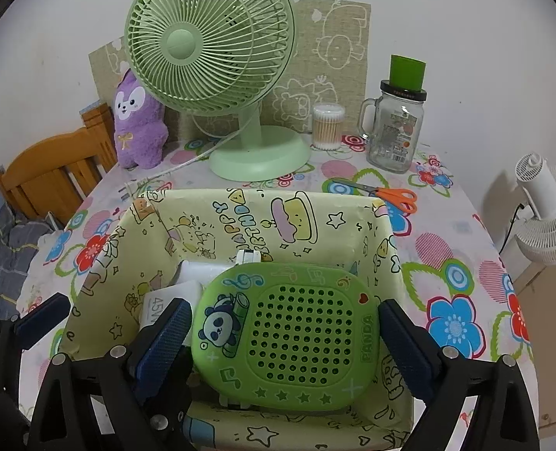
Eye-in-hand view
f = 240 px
The green desk fan at (208, 48) closer than the green panda-print perforated case at (285, 334)? -> No
How far back from the lens is the yellow cartoon-print box at (107, 252)? Reply in plain English. -> Depth: 14.1 centimetres.
Which is further off, the surface at (215, 125) or the surface at (449, 322)? Reply in plain English. -> It would be the surface at (215, 125).
Check whether the distance from the camera to the surface at (245, 239) exceeds 9 centimetres. -> Yes
The surface at (356, 271) or the surface at (103, 101): which one is farther away from the camera? Reply in plain English. -> Probably the surface at (103, 101).
Tell me the distance from the viewpoint to the surface at (296, 388). Reply in plain English. -> The surface at (296, 388) sits about 8.5 centimetres away.
Depth reading at the surface at (147, 70)? Reply in plain English. -> 21.9 centimetres from the camera.
How far is the green desk fan at (208, 48) located from the yellow cartoon-print box at (107, 252)? Reply in plain English. -> ~20.6 centimetres
